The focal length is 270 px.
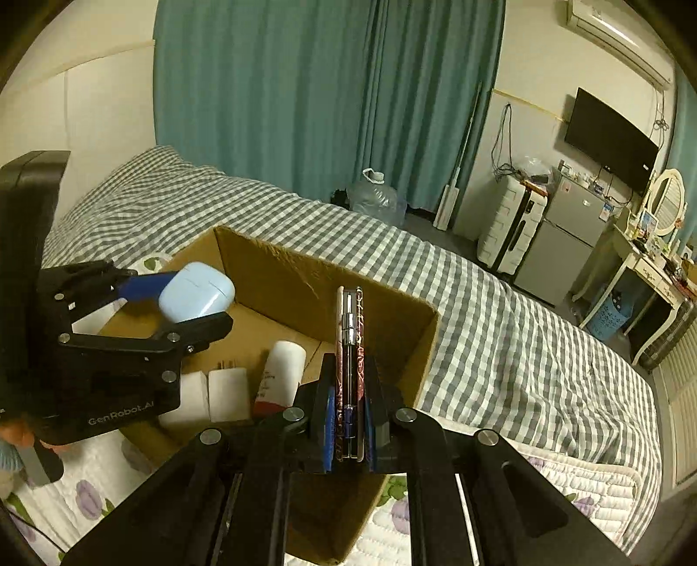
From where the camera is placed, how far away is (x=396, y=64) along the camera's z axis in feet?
4.662

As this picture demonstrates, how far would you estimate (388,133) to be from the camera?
1.808 m

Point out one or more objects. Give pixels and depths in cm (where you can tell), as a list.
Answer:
- white floral quilt (587, 488)
- water jug (377, 198)
- thin patterned folding case (350, 348): 10.3 cm
- white tube (281, 366): 22.7 cm
- white plug charger (228, 392): 21.2 cm

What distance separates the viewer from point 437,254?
15.20 inches

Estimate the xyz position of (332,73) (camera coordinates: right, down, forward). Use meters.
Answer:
(-0.099, -1.364, 1.260)

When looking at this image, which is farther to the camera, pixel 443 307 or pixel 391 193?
pixel 391 193

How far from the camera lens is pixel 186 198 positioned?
1.505ft

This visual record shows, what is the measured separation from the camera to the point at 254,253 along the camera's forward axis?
23.1cm

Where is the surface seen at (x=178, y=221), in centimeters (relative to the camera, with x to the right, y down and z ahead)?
(-28.9, -12.1, 38.0)

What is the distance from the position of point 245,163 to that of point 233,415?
1.271 m

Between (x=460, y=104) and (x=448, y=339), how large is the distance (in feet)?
6.265

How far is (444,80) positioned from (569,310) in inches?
72.70

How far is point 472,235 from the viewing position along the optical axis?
1905mm

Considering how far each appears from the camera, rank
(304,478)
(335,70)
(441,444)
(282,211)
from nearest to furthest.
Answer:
(441,444) → (304,478) → (282,211) → (335,70)

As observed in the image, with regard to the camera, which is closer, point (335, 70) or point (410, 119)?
point (335, 70)

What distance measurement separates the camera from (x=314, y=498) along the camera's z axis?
0.173m

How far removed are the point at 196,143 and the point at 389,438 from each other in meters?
1.218

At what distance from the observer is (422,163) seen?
1.809 metres
